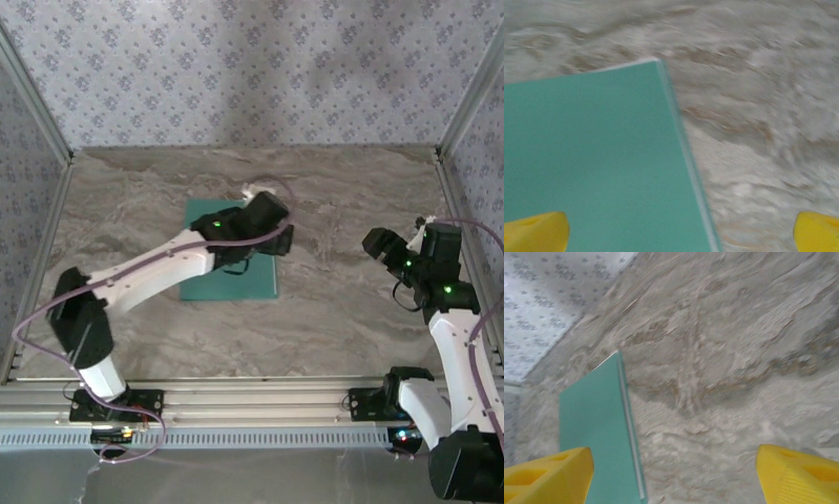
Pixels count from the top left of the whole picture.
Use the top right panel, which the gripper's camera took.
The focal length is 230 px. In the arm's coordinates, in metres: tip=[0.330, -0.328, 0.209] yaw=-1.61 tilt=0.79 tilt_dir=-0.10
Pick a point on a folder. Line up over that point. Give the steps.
Folder: pixel (588, 179)
Going straight down, the gripper lands at: (671, 222)
Gap right in the picture: about -0.104 m
Gap up in the picture: about 0.050 m
Picture right, in the arm's axes = (cos(yaw), sin(yaw)) = (cos(-1.61), sin(-1.61)) = (-0.039, -0.999)
Picture up, in the arm's axes = (-sin(yaw), cos(yaw)) = (0.999, -0.039)
Move = gap right * picture right + gap up * picture up = -0.104 * (-0.039, -0.999) + 0.050 * (0.999, -0.039) = (0.054, 0.102) m
New position = tip + move = (0.330, -0.328) + (0.054, 0.102) = (0.384, -0.226) m
Length of the move = sqrt(0.054^2 + 0.102^2) = 0.115 m
Lined up already (within 0.02 m)? 0.115 >= 0.02, so no
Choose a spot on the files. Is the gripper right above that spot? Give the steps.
Files: pixel (693, 173)
Going straight down, the gripper lands at: (671, 222)
Gap right in the picture: about 0.027 m
Gap up in the picture: about 0.058 m
Picture right, in the arm's axes = (cos(yaw), sin(yaw)) = (cos(-1.61), sin(-1.61)) = (-0.039, -0.999)
Picture up, in the arm's axes = (-sin(yaw), cos(yaw)) = (0.999, -0.039)
Move = gap right * picture right + gap up * picture up = 0.027 * (-0.039, -0.999) + 0.058 * (0.999, -0.039) = (0.057, -0.029) m
New position = tip + move = (0.330, -0.328) + (0.057, -0.029) = (0.387, -0.357) m
Length of the move = sqrt(0.057^2 + (-0.029)^2) = 0.064 m
Lined up (within 0.02 m)? 0.064 >= 0.02, so no
